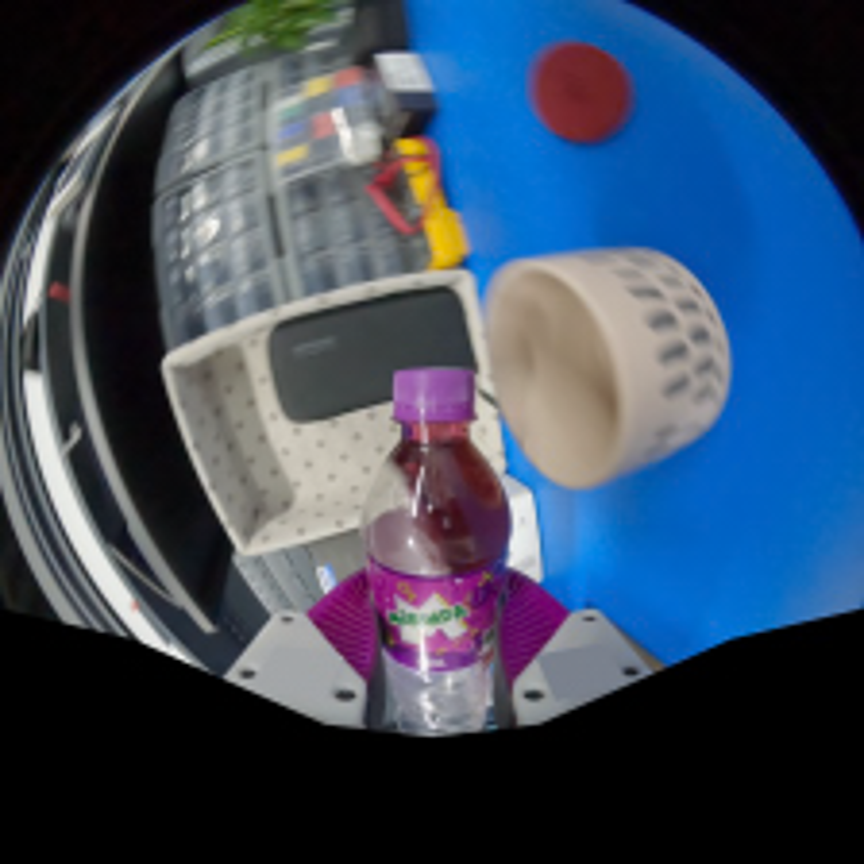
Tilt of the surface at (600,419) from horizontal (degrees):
84°
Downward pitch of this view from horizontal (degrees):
12°
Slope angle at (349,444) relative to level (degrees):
90°
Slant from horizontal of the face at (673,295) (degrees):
87°
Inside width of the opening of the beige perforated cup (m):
0.087 m
